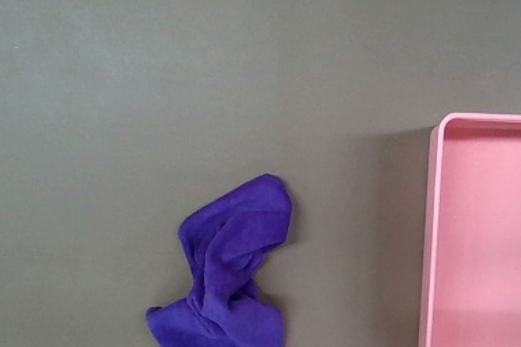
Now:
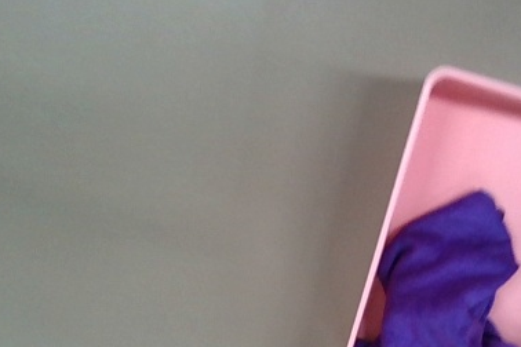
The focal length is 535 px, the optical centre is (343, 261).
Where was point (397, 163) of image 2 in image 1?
[419, 201]
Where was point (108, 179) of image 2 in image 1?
[170, 278]
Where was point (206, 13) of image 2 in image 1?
[230, 117]
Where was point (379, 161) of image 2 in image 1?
[403, 204]
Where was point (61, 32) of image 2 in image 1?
[108, 163]
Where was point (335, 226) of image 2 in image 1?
[378, 269]
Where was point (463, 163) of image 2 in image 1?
[474, 187]
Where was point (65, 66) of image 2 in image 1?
[116, 191]
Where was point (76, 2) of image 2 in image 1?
[118, 135]
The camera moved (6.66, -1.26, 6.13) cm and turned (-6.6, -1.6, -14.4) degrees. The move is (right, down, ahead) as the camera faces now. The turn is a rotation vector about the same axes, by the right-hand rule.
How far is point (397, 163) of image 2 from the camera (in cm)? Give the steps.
In image 1: (419, 201)
Lens distortion: small
With the camera's turn undone = (419, 201) rotated by (6.6, 1.6, 14.4) degrees = (456, 161)
Shift in x = 456 − 397 = 59 px
Pixels from centre = 456 − 343 = 113 px
Depth = (focal length × move right − pixels from centre × move ahead) ÷ shift = (535 × 6.66 − 113 × 6.13) ÷ 59 = (3563.1 − 692.69) ÷ 59 = 2870.41 ÷ 59 = 48.7 cm
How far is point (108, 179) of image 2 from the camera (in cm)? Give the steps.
In image 1: (170, 278)
Lens distortion: small
With the camera's turn undone = (170, 278) rotated by (6.6, 1.6, 14.4) degrees = (194, 175)
Shift in x = 194 − 108 = 86 px
Pixels from centre = 194 − 343 = -149 px
Depth = (focal length × move right − pixels from centre × move ahead) ÷ shift = (535 × 6.66 − (-149) × 6.13) ÷ 86 = (3563.1 − (-913.37)) ÷ 86 = 4476.47 ÷ 86 = 52.1 cm
